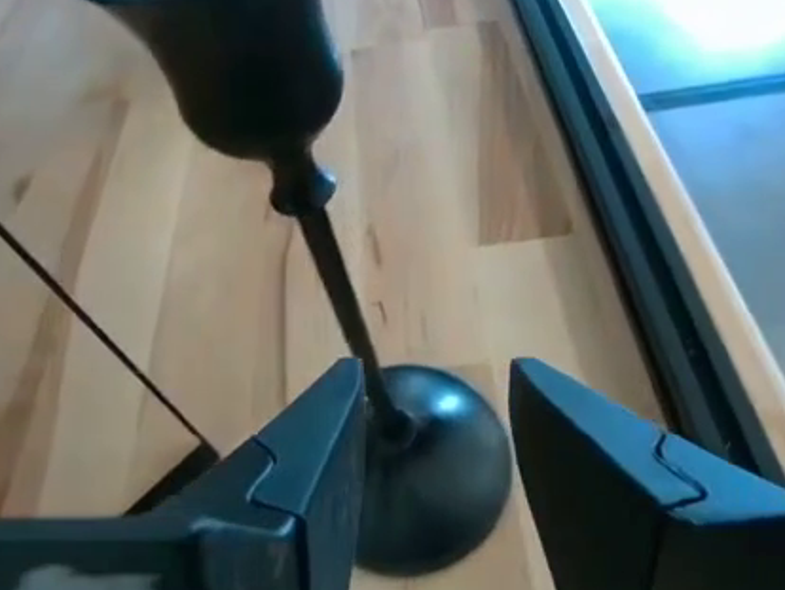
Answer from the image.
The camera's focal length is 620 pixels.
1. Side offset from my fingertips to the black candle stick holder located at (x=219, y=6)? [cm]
3 left
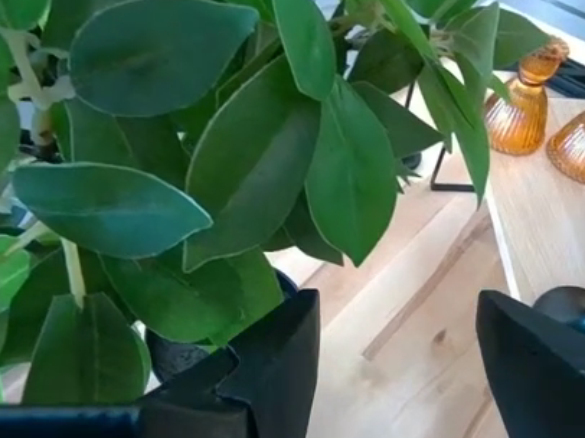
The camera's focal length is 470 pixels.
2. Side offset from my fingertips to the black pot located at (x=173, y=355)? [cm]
15 left
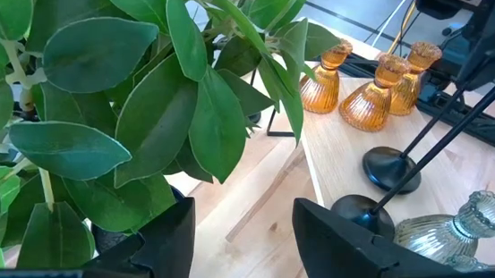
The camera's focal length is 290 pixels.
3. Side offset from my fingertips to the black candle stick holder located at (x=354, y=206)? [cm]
14 right
